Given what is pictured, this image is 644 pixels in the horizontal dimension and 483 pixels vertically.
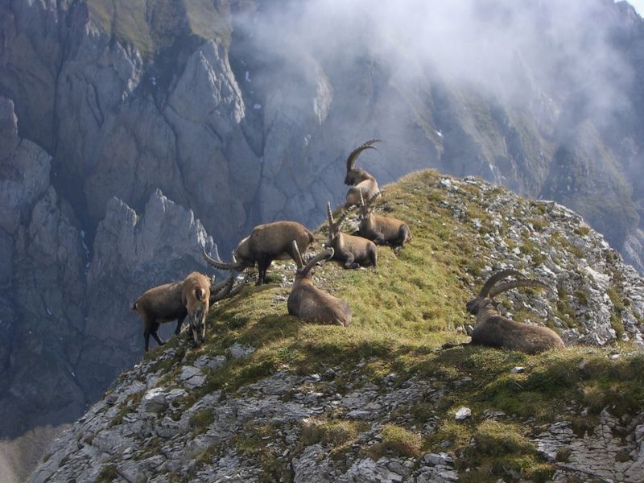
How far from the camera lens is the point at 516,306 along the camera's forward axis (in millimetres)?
22922

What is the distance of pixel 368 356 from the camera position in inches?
514

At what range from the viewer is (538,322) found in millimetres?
22312

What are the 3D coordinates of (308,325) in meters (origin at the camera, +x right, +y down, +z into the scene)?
(-0.32, 2.04, 15.16)

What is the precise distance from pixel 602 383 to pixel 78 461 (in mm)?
11318

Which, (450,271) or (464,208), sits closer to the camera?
(450,271)

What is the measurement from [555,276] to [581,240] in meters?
4.88

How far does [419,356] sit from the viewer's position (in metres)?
12.5

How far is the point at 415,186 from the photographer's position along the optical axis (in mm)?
30797

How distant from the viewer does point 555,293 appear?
80.7ft

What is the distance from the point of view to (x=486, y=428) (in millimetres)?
9531

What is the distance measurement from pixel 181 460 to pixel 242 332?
409 cm

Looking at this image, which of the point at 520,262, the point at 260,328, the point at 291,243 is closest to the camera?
the point at 260,328

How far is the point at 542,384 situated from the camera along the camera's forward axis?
10273 mm

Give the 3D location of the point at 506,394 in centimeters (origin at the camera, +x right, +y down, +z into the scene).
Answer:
(305, 252, 1034)

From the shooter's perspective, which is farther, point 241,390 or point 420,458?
point 241,390

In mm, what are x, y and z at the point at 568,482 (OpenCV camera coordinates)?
(3241, 3167, 8227)

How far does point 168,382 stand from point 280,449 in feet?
15.4

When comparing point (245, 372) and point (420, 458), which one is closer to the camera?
point (420, 458)

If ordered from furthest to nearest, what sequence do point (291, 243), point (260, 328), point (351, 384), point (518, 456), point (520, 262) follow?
1. point (520, 262)
2. point (291, 243)
3. point (260, 328)
4. point (351, 384)
5. point (518, 456)

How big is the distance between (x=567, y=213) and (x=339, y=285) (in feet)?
55.4

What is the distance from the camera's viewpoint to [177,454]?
41.0 feet

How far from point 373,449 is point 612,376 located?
12.7 feet
